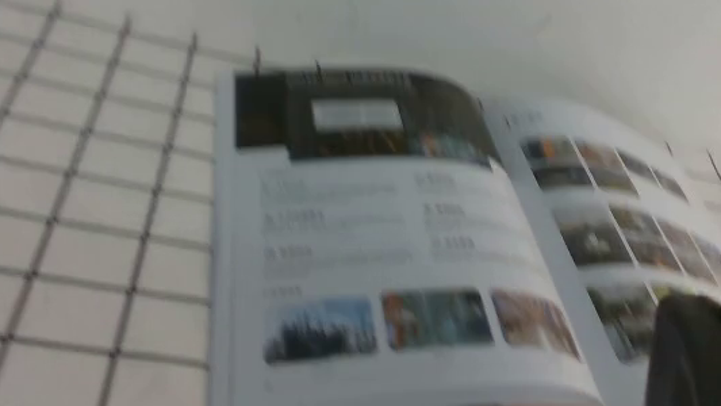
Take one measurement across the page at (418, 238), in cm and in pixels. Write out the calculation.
Physical span ≈ 20.6 cm
Edge pixels: (216, 246), (532, 234)
Span in the image = sqrt((532 - 216)^2 + (246 - 234)^2) = 316 px
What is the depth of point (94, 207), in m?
0.475
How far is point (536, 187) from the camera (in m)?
0.598
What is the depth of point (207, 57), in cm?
63.2
